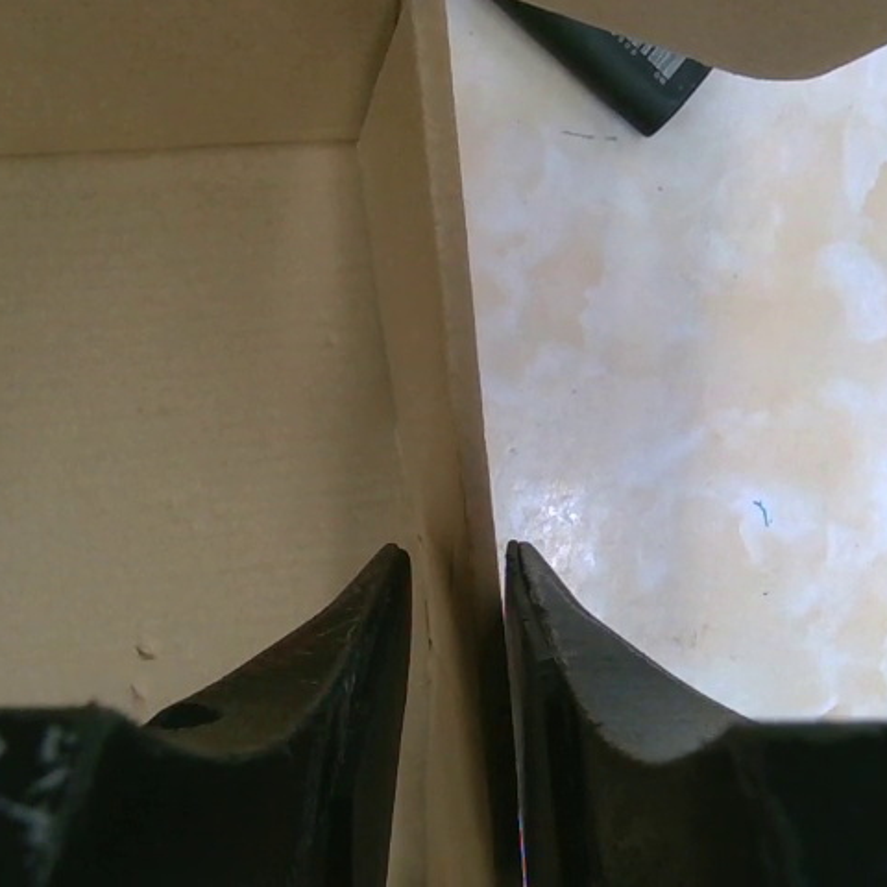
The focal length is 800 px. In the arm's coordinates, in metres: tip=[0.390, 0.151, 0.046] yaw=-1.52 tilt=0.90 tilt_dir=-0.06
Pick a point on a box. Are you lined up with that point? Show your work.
Box: at (89, 364)
Going straight down, the gripper lands at: (458, 558)
Offset right in the image ≈ -0.073 m
Offset up in the image ≈ 0.038 m
Image right, in the arm's axes = (cos(yaw), sin(yaw)) = (cos(-1.52), sin(-1.52)) = (0.051, -0.999)
Image up, in the arm's axes = (-sin(yaw), cos(yaw)) = (0.999, 0.051)
Move = offset right × image right + offset up × image up = -0.073 × (0.051, -0.999) + 0.038 × (0.999, 0.051) = (0.034, 0.075) m
Goal = tip + move = (0.390, 0.151) + (0.034, 0.075) = (0.424, 0.226) m
Distance to move = √(0.034² + 0.075²) = 0.082 m
Lined up (within 0.02 m)? 0.082 ≥ 0.02, so no
